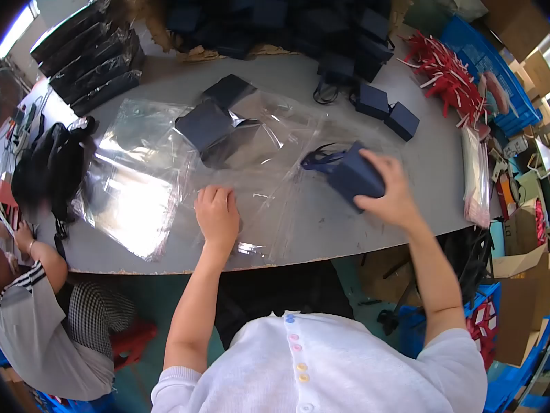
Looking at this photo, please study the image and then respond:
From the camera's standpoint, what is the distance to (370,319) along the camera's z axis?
1.058 m

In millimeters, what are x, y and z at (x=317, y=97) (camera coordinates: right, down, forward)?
(111, -292, 512)

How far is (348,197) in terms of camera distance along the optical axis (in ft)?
1.198

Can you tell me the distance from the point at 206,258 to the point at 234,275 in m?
0.227

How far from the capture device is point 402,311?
0.998 meters

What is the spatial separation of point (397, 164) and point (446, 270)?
0.210 metres

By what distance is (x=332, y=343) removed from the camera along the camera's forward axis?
0.220 m

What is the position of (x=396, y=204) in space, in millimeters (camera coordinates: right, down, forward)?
(185, -3, 287)

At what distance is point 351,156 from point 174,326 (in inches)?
16.61

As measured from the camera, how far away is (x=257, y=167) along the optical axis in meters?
0.441

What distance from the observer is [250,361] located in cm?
20.5

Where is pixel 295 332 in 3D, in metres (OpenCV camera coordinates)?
(0.028, 0.183, 0.270)

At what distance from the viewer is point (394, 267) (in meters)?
0.681

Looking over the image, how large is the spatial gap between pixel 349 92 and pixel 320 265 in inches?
19.71

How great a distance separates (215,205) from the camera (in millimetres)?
339

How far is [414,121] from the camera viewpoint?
496 mm
